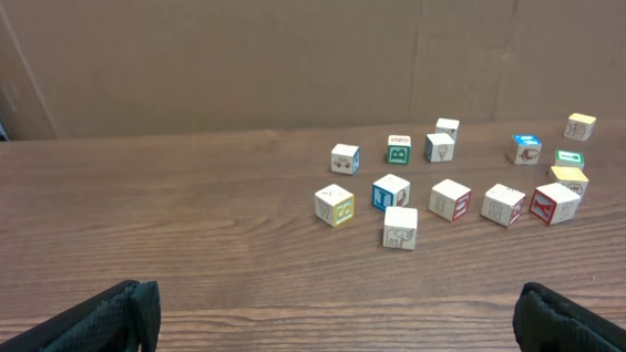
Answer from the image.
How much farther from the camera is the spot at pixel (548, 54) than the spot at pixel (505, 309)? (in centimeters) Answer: 27.9
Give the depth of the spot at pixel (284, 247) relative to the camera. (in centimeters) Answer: 36.1
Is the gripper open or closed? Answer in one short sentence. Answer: The gripper is open.
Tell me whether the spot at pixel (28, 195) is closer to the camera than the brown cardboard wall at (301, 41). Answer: yes
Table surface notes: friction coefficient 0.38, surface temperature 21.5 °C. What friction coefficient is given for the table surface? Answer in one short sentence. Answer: The table surface's friction coefficient is 0.38.
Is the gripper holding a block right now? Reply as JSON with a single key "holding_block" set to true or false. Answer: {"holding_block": false}
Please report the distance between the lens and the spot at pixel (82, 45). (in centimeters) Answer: 59.6
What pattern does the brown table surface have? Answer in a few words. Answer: Wood grain streaks
